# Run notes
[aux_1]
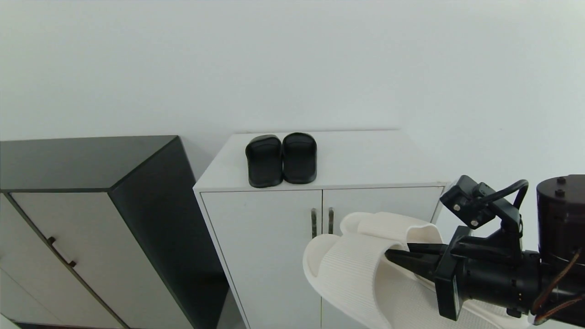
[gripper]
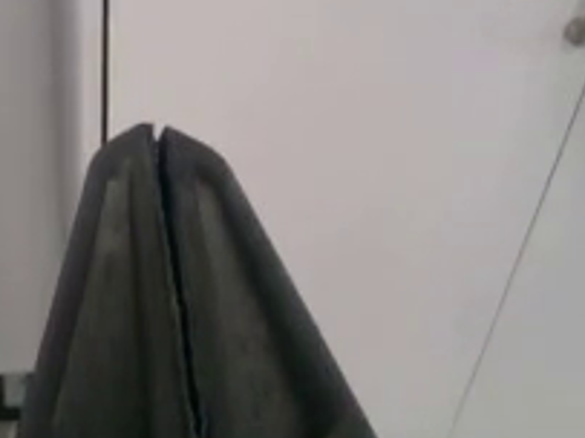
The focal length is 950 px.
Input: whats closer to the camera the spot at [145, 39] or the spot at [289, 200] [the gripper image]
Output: the spot at [145, 39]
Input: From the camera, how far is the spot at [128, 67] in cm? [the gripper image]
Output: approx. 25.1 centimetres
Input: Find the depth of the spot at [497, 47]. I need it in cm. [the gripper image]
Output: approx. 27.8 centimetres
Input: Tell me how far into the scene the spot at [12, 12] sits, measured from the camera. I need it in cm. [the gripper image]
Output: approx. 39.5 centimetres
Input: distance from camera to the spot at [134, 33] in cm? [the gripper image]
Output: approx. 24.4 centimetres
